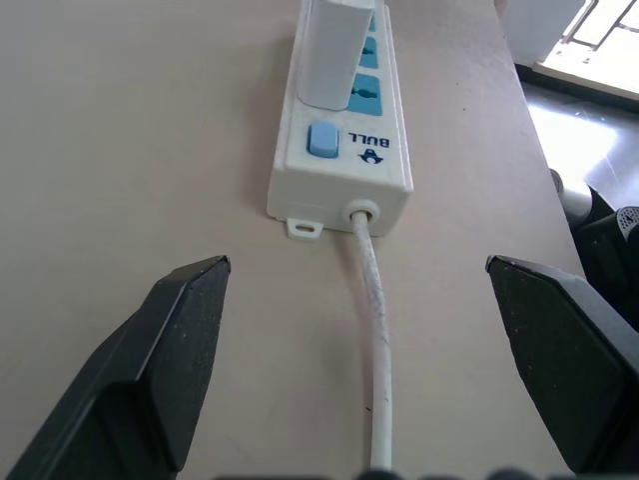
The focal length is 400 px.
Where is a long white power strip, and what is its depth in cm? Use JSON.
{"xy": [340, 164], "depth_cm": 15.9}
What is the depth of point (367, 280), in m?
0.16
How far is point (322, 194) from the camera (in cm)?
16.4
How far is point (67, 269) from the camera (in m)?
0.15
